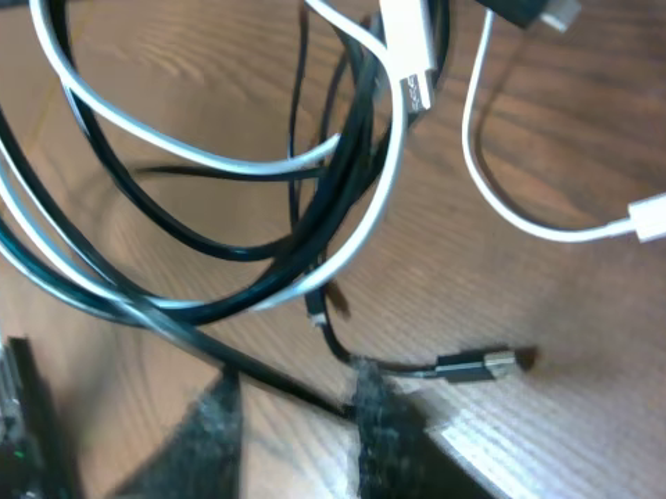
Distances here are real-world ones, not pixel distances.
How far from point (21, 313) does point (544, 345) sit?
25.52 inches

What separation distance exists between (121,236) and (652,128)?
0.429 meters

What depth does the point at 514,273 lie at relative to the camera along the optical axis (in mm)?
203

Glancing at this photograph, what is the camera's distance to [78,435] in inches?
15.96

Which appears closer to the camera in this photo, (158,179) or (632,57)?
(632,57)

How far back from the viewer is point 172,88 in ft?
1.484

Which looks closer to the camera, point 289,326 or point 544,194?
point 544,194

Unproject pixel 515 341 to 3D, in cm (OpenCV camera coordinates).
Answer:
(7.6, 3.9, 19.6)

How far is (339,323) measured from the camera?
253mm

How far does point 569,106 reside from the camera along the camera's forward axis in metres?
0.206

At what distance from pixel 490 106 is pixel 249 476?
0.246 metres

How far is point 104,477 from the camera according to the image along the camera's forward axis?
36.2 cm

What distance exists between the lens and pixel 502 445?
0.189m

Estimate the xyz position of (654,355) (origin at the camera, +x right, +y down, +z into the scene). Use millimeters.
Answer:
(112, 37, 168)

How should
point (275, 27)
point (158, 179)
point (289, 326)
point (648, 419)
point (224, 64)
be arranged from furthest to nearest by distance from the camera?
point (158, 179)
point (224, 64)
point (275, 27)
point (289, 326)
point (648, 419)

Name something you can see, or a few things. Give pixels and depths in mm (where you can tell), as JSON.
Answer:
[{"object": "small black plug", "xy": [480, 363], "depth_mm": 202}, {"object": "black cable", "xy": [197, 340]}]

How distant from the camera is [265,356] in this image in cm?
28.2

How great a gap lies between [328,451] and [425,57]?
0.204m
